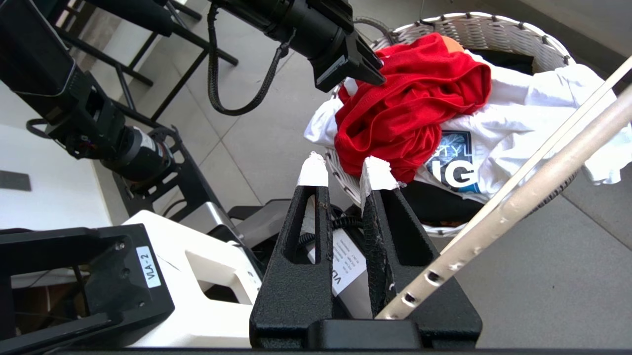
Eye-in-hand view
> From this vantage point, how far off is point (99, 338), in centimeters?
Somewhere near 22.8cm.
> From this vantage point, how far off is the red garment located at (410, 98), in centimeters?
Somewhere near 41.3cm.
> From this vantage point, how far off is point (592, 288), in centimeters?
Somewhere near 61.3cm.
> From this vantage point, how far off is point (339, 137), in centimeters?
Somewhere near 43.3cm.
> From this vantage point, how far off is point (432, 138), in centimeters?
Somewhere near 44.0cm.
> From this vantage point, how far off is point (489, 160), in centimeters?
Somewhere near 42.7cm.
